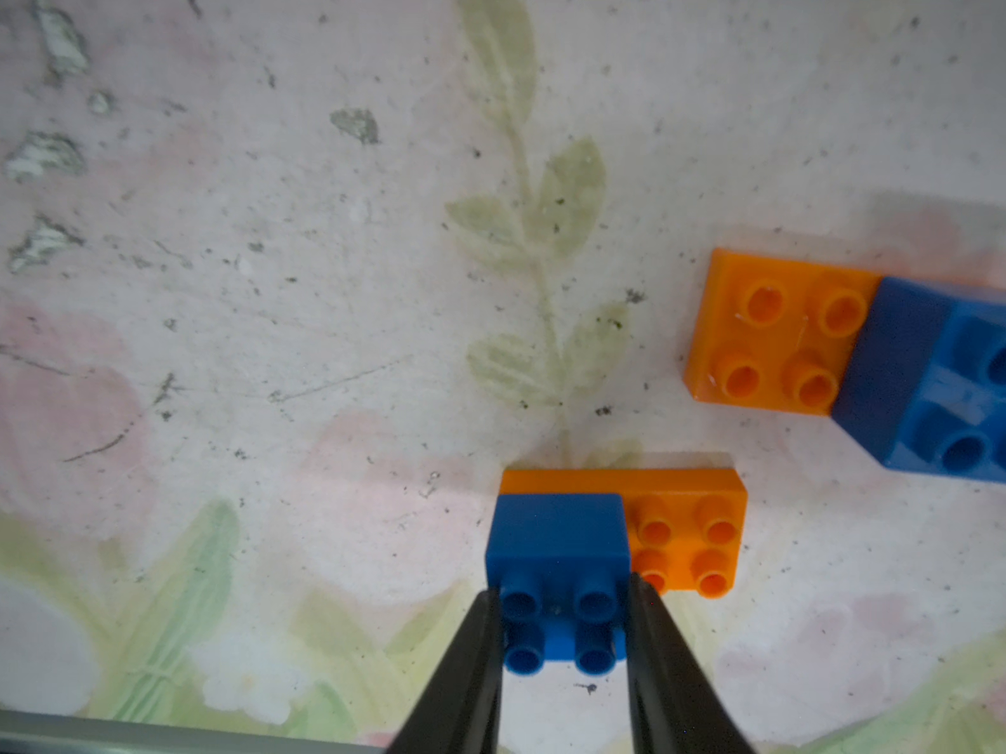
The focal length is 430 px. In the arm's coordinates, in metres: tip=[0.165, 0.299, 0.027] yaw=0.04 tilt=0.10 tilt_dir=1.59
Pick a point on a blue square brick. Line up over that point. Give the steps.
Blue square brick: pixel (559, 540)
Spot straight below the gripper: (561, 608)
Error right in the picture ≈ 0.000 m
Error up in the picture ≈ 0.015 m
Picture right, in the arm's axes = (cos(yaw), sin(yaw)) = (cos(0.04), sin(0.04)) = (0.999, 0.040)
Picture up, in the arm's axes = (-sin(yaw), cos(yaw)) = (-0.040, 0.999)
Move = error right × picture right + error up × picture up = 0.000 × (0.999, 0.040) + 0.015 × (-0.040, 0.999) = (-0.001, 0.015) m
New position = tip + move = (0.165, 0.299) + (-0.001, 0.015) = (0.164, 0.314) m
Distance to move = √((-0.001)² + 0.015²) = 0.015 m
Lined up before moving (within 0.02 m)? 0.015 < 0.02, so yes
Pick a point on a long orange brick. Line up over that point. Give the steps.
Long orange brick: pixel (681, 533)
Spot straight below the gripper: (561, 608)
Error right in the picture ≈ 0.031 m
Error up in the picture ≈ 0.004 m
Picture right, in the arm's axes = (cos(yaw), sin(yaw)) = (cos(0.04), sin(0.04)) = (0.999, 0.040)
Picture up, in the arm's axes = (-sin(yaw), cos(yaw)) = (-0.040, 0.999)
Move = error right × picture right + error up × picture up = 0.031 × (0.999, 0.040) + 0.004 × (-0.040, 0.999) = (0.031, 0.005) m
New position = tip + move = (0.165, 0.299) + (0.031, 0.005) = (0.196, 0.304) m
Distance to move = √(0.031² + 0.005²) = 0.031 m
Lined up before moving (within 0.02 m)? 0.031 ≥ 0.02, so no
